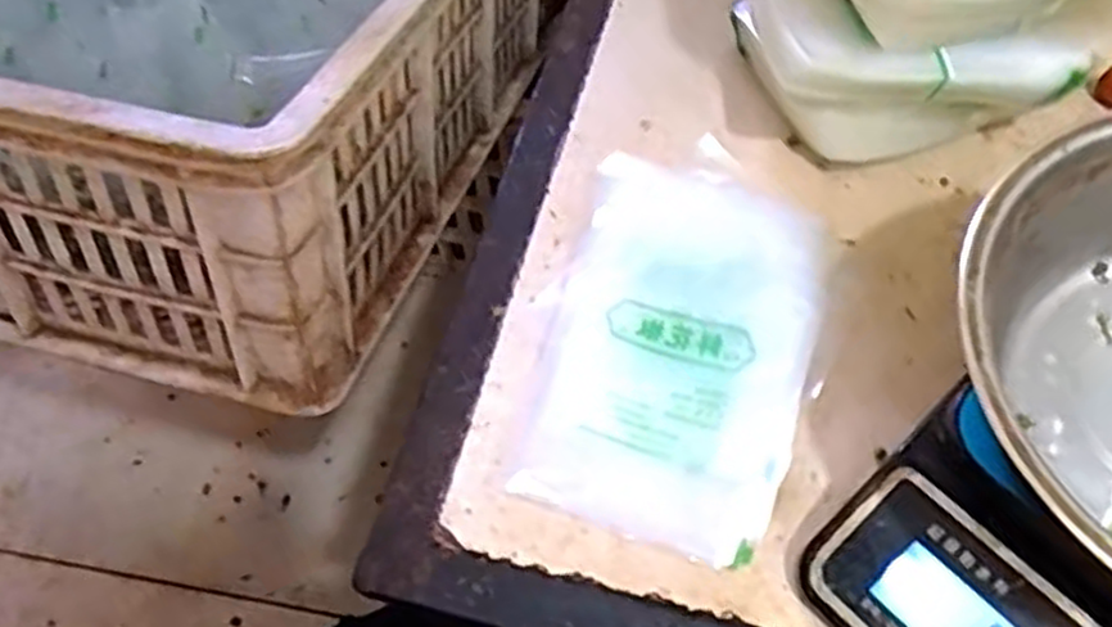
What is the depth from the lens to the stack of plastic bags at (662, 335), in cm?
40.4
